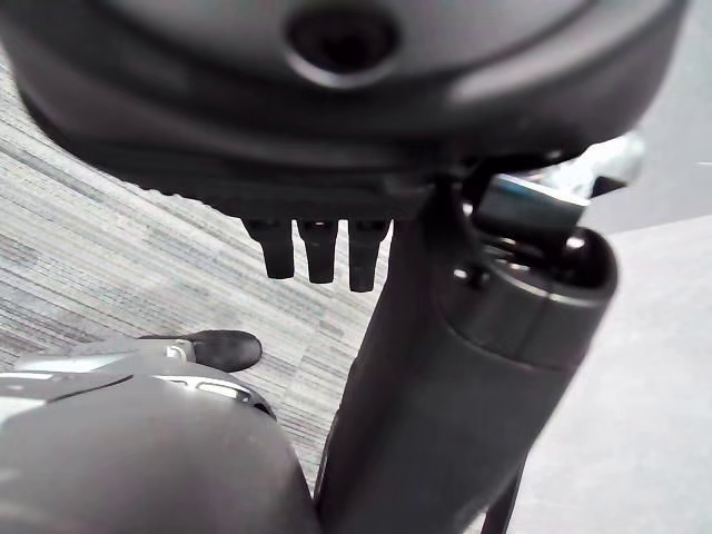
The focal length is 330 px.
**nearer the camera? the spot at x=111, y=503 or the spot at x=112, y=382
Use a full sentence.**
In this photo, of the spot at x=111, y=503 and the spot at x=112, y=382, the one closer to the camera is the spot at x=111, y=503.

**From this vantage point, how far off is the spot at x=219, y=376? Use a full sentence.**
The estimated depth of the spot at x=219, y=376 from the camera is 168 mm.

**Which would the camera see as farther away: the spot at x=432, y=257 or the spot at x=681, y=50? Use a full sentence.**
From the camera's viewpoint, the farther of the spot at x=432, y=257 and the spot at x=681, y=50 is the spot at x=681, y=50.

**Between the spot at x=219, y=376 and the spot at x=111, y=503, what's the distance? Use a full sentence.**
distance from the spot at x=219, y=376 to the spot at x=111, y=503 is roughly 99 mm

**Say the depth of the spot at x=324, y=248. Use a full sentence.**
The spot at x=324, y=248 lies at roughly 158 mm from the camera.

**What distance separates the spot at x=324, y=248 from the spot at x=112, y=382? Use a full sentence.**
A straight line from the spot at x=324, y=248 to the spot at x=112, y=382 would be 101 mm long.

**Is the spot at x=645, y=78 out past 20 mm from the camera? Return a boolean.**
True

